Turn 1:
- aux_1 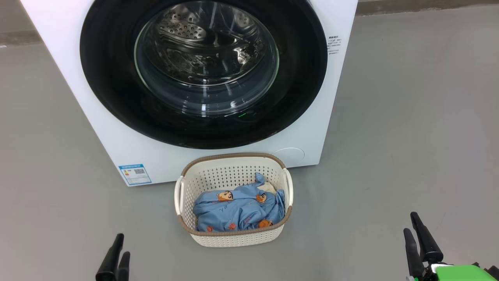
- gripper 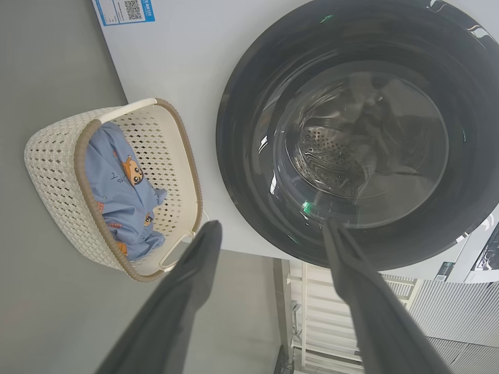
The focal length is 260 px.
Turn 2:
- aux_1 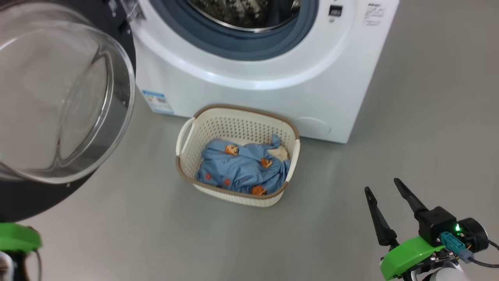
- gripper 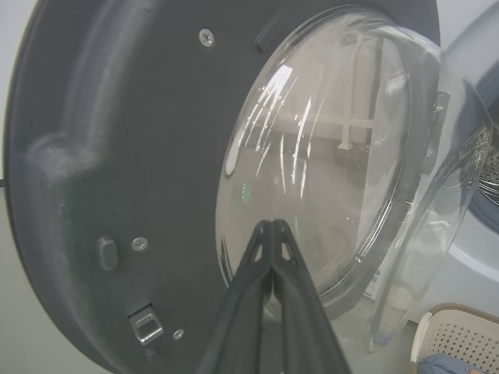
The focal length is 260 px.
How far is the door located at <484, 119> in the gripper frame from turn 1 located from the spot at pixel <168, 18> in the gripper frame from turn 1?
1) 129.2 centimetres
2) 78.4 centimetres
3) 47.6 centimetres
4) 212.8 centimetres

3)

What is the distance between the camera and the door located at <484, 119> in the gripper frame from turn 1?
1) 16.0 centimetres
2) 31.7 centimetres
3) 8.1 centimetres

2)

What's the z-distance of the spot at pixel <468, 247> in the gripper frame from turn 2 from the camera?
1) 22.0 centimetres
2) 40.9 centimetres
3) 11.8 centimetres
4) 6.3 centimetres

2)

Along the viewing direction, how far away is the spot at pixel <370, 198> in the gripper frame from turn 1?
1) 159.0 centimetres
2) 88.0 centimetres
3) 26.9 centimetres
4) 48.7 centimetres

4)

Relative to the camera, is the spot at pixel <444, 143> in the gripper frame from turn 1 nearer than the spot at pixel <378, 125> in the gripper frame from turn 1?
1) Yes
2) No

1)

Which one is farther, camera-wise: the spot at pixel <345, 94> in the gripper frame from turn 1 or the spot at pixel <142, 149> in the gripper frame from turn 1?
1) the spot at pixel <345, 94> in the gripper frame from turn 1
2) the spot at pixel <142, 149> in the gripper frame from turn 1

2)

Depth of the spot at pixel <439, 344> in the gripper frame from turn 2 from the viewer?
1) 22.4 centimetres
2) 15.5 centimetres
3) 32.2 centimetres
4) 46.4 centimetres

4)

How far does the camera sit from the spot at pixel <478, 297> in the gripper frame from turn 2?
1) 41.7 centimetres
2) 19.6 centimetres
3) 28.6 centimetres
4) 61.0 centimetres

1)

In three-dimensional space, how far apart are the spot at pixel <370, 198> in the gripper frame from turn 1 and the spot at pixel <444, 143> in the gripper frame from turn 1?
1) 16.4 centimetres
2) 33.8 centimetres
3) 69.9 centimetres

1)

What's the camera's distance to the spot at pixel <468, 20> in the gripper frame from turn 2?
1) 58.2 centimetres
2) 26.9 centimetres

2)

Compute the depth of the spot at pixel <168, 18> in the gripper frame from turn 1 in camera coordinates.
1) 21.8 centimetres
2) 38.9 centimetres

2)

